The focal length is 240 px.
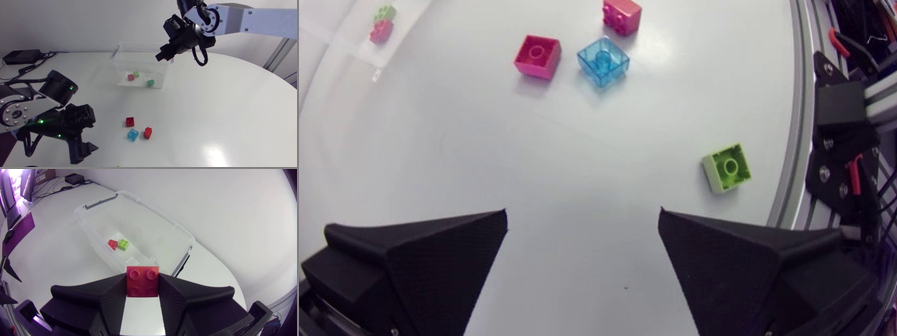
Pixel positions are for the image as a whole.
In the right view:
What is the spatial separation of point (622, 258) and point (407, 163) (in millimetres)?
234

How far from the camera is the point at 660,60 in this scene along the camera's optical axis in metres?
0.21

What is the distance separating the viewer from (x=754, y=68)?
0.20 m

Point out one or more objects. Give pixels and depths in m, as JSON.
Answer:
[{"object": "light green brick", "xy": [727, 169], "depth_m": 0.183}]

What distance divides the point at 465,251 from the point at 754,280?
3.37 inches

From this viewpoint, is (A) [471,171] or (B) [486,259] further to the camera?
(A) [471,171]

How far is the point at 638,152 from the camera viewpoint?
0.20 metres

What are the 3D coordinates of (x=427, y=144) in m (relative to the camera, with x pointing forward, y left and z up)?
(0.204, 0.172, 0.021)

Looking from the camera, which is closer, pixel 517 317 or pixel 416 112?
pixel 517 317

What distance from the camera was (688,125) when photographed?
19.9cm

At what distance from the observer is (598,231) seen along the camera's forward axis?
192 millimetres

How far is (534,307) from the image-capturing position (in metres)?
0.18

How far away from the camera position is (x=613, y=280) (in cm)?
18.7

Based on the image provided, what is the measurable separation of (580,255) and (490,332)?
12.6 centimetres

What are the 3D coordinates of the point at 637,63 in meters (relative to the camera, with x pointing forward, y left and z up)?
(0.206, -0.037, 0.095)

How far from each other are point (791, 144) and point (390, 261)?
287 millimetres

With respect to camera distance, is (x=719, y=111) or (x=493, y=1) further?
(x=493, y=1)

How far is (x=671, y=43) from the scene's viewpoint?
0.682 ft
